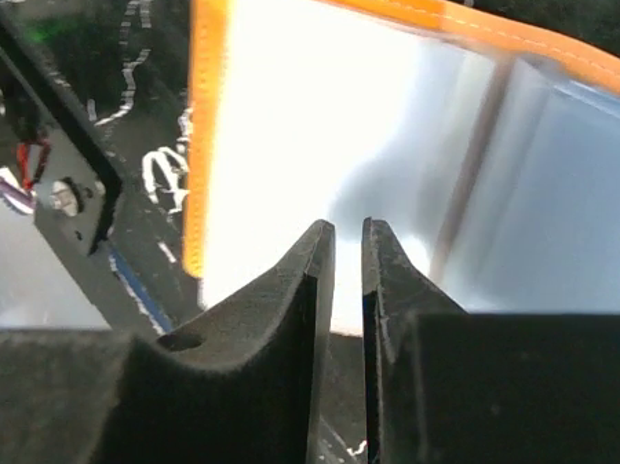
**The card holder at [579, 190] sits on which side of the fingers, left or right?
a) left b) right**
b) right

